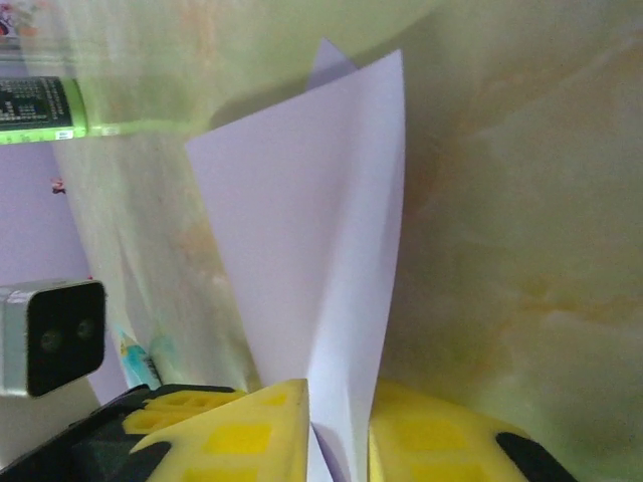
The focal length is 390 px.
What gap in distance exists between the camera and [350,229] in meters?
0.09

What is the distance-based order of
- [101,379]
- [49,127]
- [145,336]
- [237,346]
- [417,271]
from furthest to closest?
[101,379]
[145,336]
[49,127]
[237,346]
[417,271]

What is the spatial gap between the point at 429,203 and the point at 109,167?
0.981ft

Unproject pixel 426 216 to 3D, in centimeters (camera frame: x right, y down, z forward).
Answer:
(2.0, -0.5, 7.8)

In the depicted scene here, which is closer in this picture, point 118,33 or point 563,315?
point 563,315

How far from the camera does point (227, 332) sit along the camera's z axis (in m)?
0.19

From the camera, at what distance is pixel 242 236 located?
0.14 meters

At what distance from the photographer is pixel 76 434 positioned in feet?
0.51

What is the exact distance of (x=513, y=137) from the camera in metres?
0.06

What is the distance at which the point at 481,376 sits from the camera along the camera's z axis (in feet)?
0.25

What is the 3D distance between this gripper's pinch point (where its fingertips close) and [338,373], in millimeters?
13

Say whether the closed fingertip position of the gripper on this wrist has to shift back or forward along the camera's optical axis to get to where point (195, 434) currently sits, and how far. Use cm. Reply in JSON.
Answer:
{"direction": "back", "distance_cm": 2.7}

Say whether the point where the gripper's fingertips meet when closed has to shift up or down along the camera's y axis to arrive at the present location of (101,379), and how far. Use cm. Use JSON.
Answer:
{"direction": "down", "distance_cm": 19.6}

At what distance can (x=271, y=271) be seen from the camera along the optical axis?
128mm

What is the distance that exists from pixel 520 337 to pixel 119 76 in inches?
9.56

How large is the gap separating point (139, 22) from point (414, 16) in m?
0.16

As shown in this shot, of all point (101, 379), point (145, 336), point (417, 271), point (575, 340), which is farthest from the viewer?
point (101, 379)

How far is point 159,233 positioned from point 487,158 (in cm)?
21.3

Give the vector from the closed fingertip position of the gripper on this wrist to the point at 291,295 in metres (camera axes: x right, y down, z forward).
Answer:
(-0.012, -0.020, 0.030)

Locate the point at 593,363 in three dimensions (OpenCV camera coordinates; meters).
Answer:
(0.042, 0.019, 0.060)

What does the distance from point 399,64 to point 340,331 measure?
0.07m

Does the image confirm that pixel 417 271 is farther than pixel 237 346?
No

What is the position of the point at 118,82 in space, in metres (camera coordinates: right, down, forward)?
(-0.121, -0.093, 0.226)

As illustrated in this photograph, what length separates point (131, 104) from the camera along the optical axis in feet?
0.71

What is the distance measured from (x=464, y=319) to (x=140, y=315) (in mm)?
349

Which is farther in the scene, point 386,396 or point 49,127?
point 49,127

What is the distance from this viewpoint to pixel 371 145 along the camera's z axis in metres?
0.08
